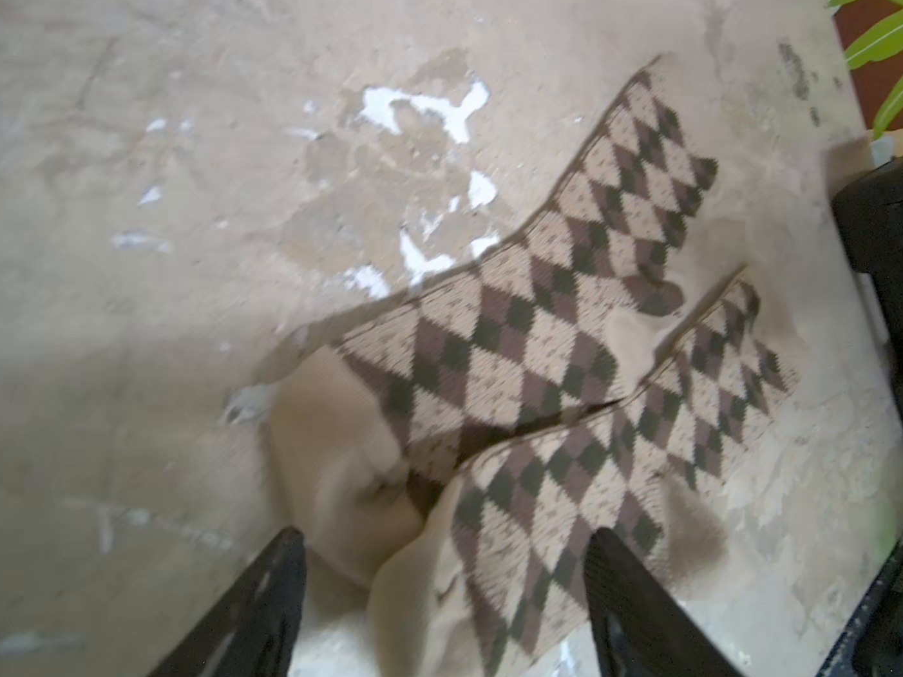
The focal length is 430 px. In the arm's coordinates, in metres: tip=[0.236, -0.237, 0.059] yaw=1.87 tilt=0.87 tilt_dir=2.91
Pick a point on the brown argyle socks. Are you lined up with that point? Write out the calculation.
Brown argyle socks: at (540, 345)
Going straight down, the gripper lands at: (385, 524)
Error right in the image ≈ 0.068 m
Error up in the image ≈ 0.057 m
Image right, in the arm's axes = (cos(yaw), sin(yaw)) = (cos(1.87), sin(1.87)) = (-0.295, 0.956)
Image up, in the arm's axes = (-sin(yaw), cos(yaw)) = (-0.956, -0.295)
Move = error right × image right + error up × image up = 0.068 × (-0.295, 0.956) + 0.057 × (-0.956, -0.295) = (-0.075, 0.048) m
Target = tip + move = (0.236, -0.237) + (-0.075, 0.048) = (0.161, -0.189) m
Distance to move = √((-0.075)² + 0.048²) = 0.089 m
Lined up (within 0.02 m)? 0.089 ≥ 0.02, so no
